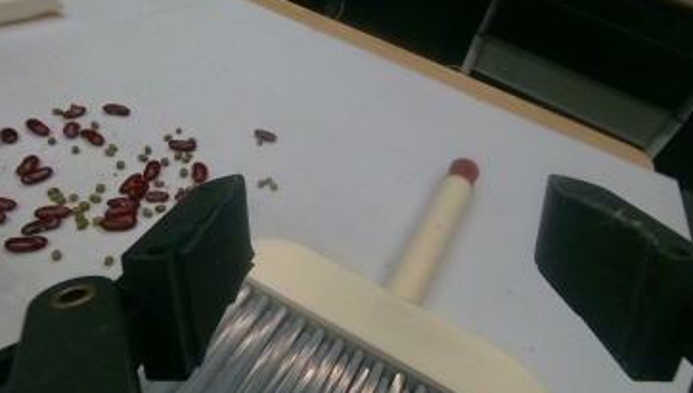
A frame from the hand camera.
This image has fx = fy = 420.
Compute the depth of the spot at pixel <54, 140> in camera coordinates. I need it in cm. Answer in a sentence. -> The spot at pixel <54, 140> has a depth from the camera of 25.4 cm.
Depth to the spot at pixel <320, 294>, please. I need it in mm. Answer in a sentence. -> The spot at pixel <320, 294> lies at roughly 217 mm from the camera.
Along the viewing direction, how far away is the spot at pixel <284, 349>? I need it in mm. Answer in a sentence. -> The spot at pixel <284, 349> is at a depth of 191 mm.
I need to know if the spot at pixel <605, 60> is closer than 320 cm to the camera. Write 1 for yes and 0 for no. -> 1
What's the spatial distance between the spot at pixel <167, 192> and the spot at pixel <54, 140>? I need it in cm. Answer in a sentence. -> From the spot at pixel <167, 192> to the spot at pixel <54, 140> it is 7.9 cm.
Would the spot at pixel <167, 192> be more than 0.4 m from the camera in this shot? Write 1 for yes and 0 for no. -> 0
